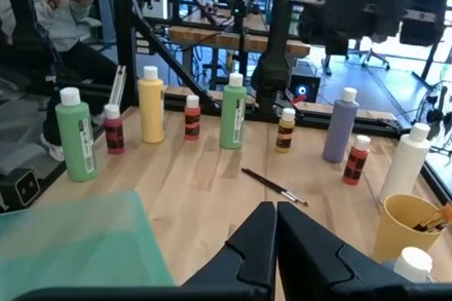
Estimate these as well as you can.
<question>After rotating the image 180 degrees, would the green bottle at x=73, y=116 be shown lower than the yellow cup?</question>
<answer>yes</answer>
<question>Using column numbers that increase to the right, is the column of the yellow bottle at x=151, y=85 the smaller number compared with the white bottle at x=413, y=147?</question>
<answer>yes</answer>
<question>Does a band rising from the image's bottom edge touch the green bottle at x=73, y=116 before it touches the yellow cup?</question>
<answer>no</answer>
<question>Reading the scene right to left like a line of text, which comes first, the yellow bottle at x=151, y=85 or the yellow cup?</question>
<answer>the yellow cup</answer>
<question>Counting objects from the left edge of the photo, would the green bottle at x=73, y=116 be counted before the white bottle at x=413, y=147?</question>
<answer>yes</answer>
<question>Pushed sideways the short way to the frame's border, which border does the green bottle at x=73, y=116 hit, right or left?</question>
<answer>left</answer>
